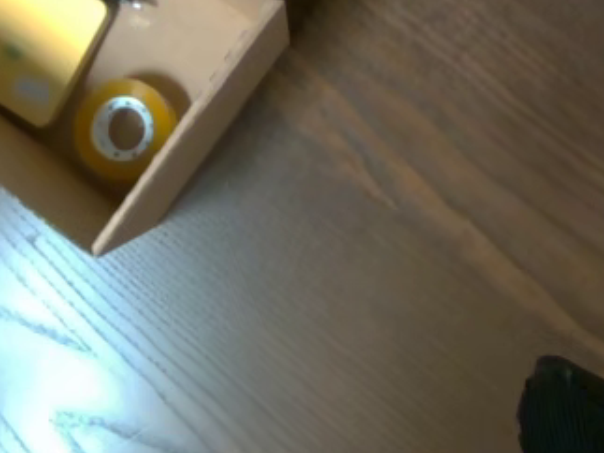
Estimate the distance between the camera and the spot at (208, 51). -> 33.2 centimetres
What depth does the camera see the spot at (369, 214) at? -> 34.6 centimetres
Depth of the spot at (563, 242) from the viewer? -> 34.7 centimetres
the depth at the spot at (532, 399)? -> 9.8 centimetres
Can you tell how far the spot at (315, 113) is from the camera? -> 33.9 centimetres
